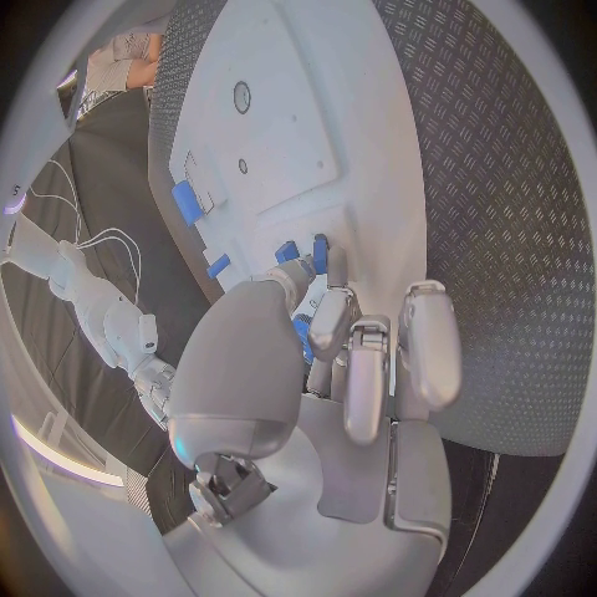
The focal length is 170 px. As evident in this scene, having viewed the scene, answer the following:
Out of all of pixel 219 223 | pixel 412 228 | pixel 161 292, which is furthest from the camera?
pixel 161 292

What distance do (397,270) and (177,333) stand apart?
1.305 metres

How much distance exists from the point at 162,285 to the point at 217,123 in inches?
43.08

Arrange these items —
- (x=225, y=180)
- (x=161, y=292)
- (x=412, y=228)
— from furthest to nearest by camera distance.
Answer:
(x=161, y=292) → (x=225, y=180) → (x=412, y=228)

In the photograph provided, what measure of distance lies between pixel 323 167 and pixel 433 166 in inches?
2.60

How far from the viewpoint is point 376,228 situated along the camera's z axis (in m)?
0.103

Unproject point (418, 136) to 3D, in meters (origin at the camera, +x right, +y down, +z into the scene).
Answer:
(0.063, -0.071, 0.061)

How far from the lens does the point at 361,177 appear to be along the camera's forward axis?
0.295 ft

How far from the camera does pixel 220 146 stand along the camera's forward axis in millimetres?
136

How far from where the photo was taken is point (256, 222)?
17.5cm

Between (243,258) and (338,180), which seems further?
(243,258)

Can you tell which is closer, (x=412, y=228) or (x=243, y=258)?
(x=412, y=228)

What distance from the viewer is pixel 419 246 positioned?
0.296 ft

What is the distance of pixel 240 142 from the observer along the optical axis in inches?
4.64

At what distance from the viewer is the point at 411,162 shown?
0.224 feet

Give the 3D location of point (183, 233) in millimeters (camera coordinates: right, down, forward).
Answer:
(-335, -155, 398)

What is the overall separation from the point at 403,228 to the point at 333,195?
0.050 metres

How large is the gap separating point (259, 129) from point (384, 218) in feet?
0.346

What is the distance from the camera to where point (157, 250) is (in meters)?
0.801

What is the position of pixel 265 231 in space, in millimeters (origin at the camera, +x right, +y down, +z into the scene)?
(-38, -59, 171)

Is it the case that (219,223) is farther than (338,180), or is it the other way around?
(219,223)

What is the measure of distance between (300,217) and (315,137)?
5.5 centimetres

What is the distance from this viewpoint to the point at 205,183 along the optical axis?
162 millimetres
